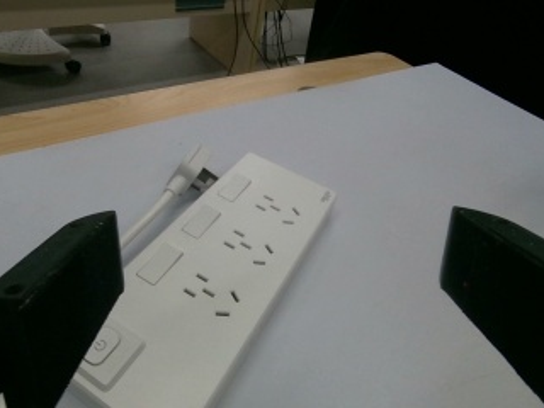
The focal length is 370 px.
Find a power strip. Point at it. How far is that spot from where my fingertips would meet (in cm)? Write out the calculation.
Where the fingertips would meet: pixel (274, 228), depth ≈ 11.4 cm
Power strip: pixel (206, 277), depth ≈ 22.5 cm
Ahead = object depth − fingertip depth = 22.5 − 11.4 = 11.1 cm
Right of the fingertips ≈ -3.2 cm
Down from the fingertips ≈ 3.7 cm
Straight-line distance = √(ahead² + right² + down²) = √(11.1² + (-3.2)² + 3.7²) = 12.1 cm
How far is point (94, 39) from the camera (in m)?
1.951
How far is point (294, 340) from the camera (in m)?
0.231
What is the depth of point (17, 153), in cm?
31.7
